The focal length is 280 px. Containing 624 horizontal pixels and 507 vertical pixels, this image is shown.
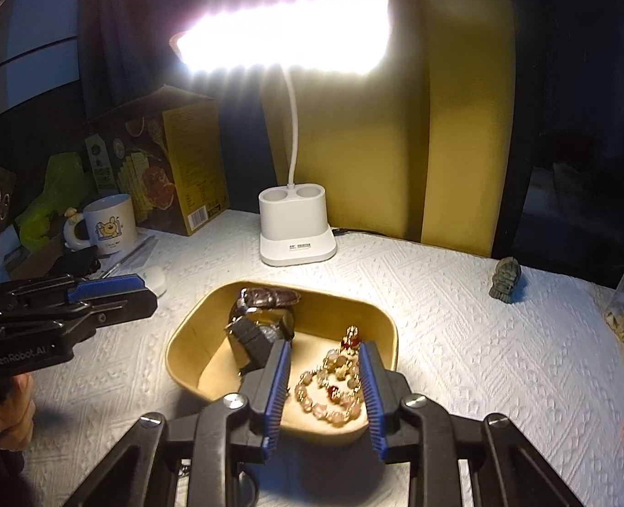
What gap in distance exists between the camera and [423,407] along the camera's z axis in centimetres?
6.9

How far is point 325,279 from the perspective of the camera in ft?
1.096

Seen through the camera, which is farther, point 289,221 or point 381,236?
point 381,236

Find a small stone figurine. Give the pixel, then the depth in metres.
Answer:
(505, 282), 0.259 metres

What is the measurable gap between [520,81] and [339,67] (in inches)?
9.02

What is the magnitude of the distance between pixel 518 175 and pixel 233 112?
0.467m

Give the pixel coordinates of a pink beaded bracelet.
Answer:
(332, 391)

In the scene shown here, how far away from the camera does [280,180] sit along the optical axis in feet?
1.584

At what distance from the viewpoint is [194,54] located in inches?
6.23

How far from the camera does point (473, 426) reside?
2.46 inches

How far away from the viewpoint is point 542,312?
0.801 feet

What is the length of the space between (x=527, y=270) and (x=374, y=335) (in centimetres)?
27.4

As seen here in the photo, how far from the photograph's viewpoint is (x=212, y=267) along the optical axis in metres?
0.365

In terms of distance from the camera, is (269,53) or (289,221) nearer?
(269,53)

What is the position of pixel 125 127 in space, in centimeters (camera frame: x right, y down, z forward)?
(-31.2, -21.6, 35.8)

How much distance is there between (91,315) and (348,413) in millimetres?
183

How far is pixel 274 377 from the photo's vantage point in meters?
0.089

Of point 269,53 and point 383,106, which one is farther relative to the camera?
point 383,106

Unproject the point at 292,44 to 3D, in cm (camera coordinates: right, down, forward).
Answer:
(-1.6, -15.6, 16.6)
